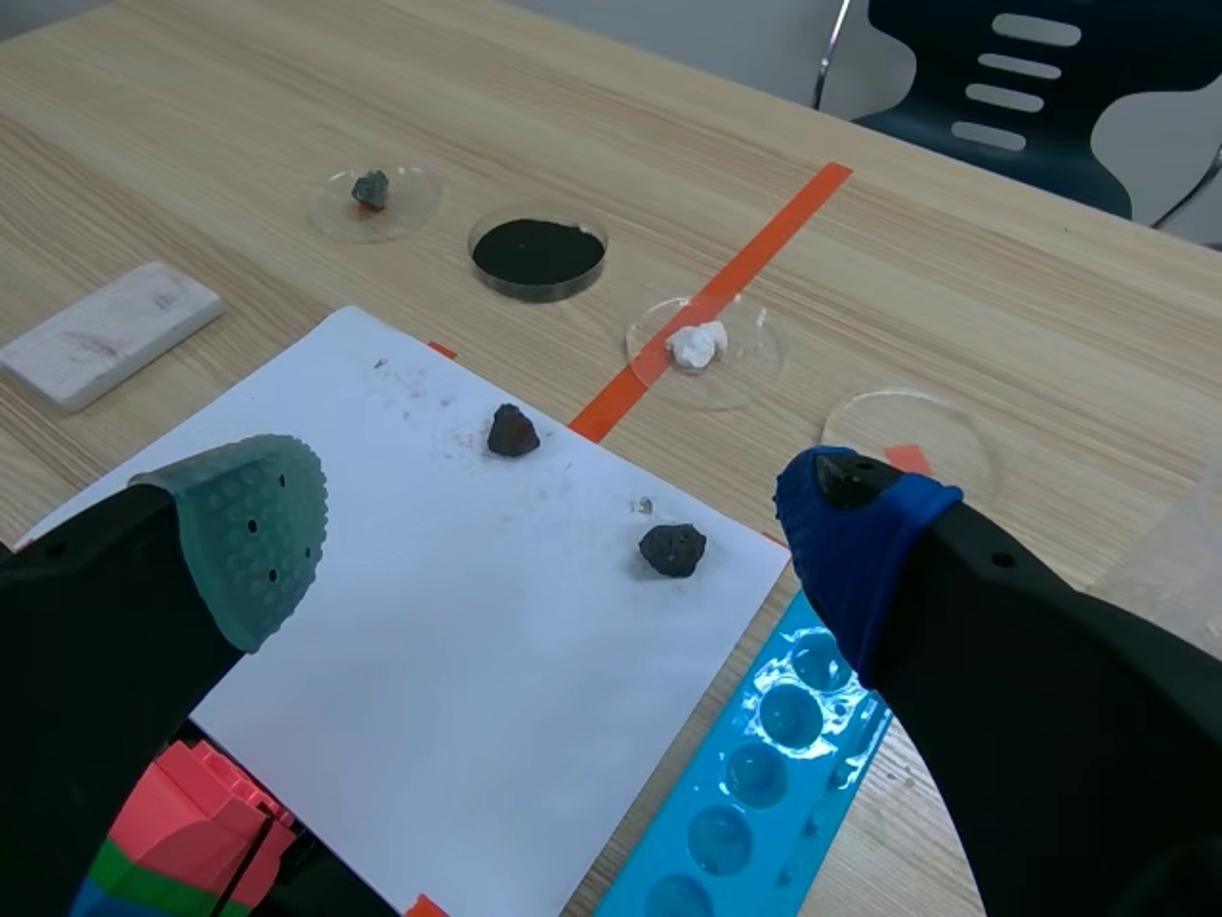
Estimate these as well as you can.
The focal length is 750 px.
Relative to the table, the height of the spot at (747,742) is 7.3 cm.
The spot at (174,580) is 22.9 cm above the table.
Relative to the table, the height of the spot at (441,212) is 0.0 cm.
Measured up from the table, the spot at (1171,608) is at 5.3 cm.
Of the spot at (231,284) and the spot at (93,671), the spot at (93,671) is higher.
